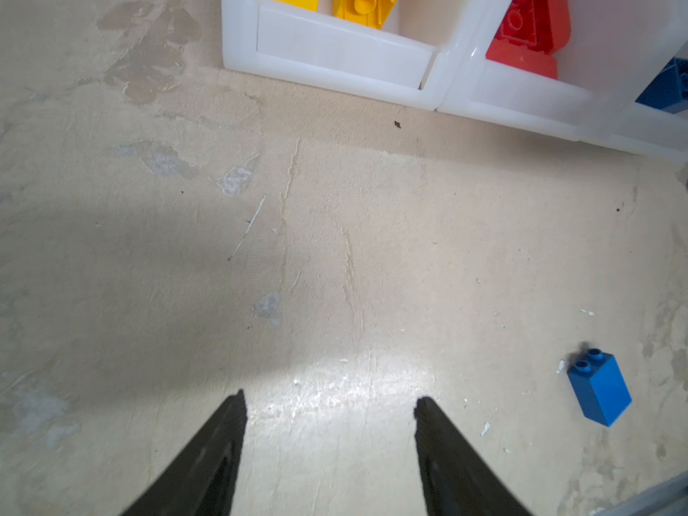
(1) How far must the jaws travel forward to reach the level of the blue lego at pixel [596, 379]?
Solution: Depth-wise, along the approach, the blue lego at pixel [596, 379] lies in front of the fingers by 8.4 cm.
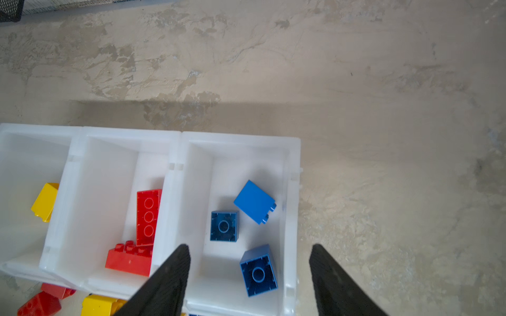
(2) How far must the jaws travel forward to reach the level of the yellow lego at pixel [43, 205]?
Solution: Depth-wise, along the approach, the yellow lego at pixel [43, 205] lies in front of the fingers by 12.5 cm.
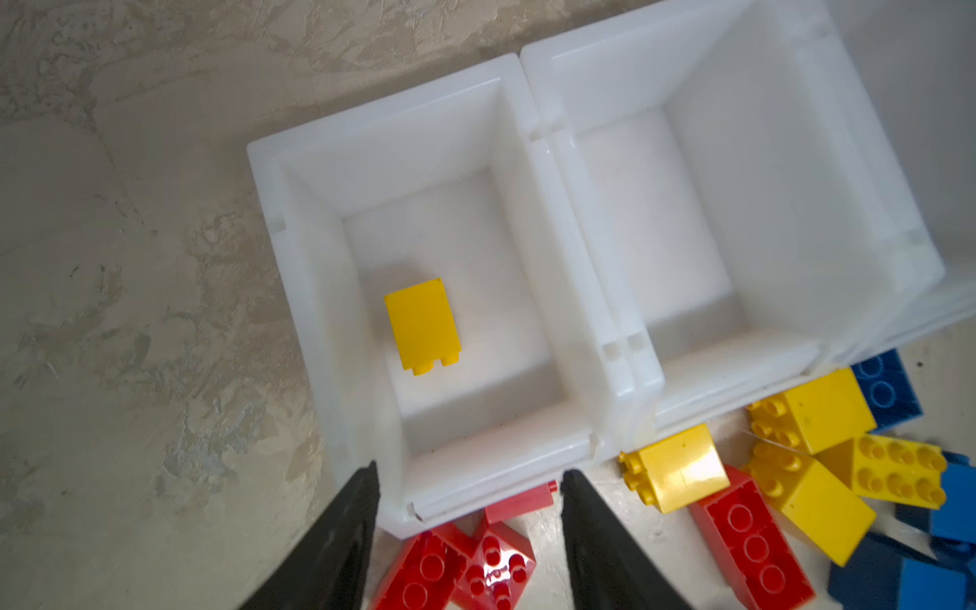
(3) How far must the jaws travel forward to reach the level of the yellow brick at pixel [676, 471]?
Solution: Depth-wise, along the approach, the yellow brick at pixel [676, 471] lies in front of the fingers by 5.6 cm.
